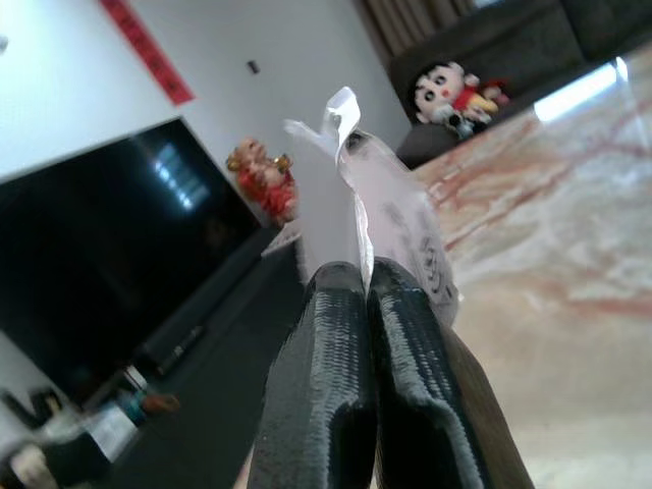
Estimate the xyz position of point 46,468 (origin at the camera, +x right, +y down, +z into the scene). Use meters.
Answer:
(-0.553, 0.443, 0.806)

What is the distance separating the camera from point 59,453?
776 millimetres

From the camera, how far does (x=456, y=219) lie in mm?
478

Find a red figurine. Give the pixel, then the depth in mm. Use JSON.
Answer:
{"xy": [266, 174], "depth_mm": 1662}

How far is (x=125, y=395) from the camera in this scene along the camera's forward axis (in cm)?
98.5

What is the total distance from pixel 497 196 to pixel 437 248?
365mm

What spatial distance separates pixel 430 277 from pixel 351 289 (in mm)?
68

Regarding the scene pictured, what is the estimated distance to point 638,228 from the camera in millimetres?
290

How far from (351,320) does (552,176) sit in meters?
0.436

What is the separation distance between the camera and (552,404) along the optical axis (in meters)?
0.217

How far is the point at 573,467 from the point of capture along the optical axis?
7.24 inches

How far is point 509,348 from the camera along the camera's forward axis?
0.269 metres

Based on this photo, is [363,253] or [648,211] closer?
[363,253]

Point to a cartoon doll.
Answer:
(448, 91)

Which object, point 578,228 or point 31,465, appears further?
point 31,465

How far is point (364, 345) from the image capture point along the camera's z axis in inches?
2.44

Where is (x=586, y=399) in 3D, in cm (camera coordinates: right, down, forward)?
(13.3, 8.0, 20.9)

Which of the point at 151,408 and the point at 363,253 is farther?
the point at 151,408

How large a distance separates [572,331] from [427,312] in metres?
0.231

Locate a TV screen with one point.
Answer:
(113,245)
